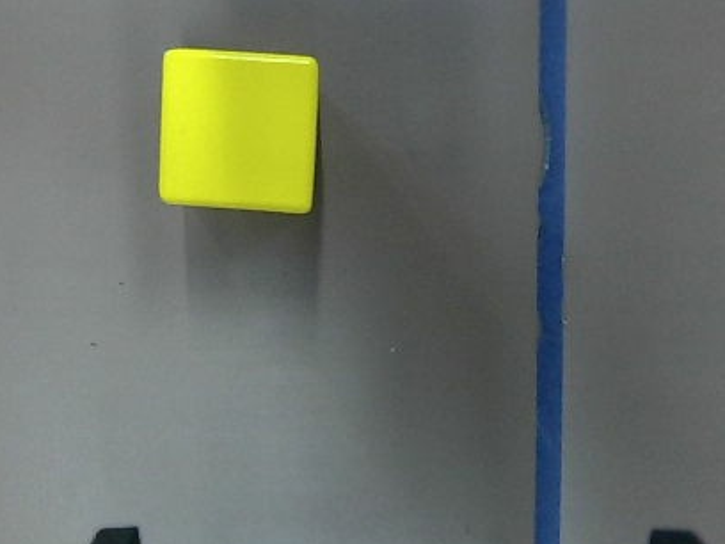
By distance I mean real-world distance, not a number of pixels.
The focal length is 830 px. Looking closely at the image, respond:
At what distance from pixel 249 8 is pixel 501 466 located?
0.202 m

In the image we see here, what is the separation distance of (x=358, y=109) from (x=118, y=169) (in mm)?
95

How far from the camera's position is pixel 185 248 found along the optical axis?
0.319m

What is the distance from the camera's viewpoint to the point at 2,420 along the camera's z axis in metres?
0.323

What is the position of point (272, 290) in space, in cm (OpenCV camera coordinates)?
(-3.5, 0.7, 32.2)

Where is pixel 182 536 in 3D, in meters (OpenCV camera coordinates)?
(-0.073, 0.106, 0.330)

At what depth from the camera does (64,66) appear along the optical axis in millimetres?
310

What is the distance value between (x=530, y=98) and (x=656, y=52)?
0.161 ft

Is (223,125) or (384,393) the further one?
(384,393)

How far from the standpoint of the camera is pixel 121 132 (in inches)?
12.34

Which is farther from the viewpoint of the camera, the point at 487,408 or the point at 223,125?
the point at 487,408

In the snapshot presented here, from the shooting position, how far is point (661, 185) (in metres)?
0.321

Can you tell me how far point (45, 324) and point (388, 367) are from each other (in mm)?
136

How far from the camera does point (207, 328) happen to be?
323 millimetres

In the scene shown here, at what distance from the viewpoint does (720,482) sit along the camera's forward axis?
33.3 centimetres

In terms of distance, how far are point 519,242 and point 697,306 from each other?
73mm

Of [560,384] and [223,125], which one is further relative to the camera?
[560,384]

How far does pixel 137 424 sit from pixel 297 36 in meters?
0.163

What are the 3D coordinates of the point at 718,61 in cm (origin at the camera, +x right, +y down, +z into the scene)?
(13.2, -7.8, 31.7)

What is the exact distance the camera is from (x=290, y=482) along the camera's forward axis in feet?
1.081

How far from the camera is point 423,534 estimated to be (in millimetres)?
333
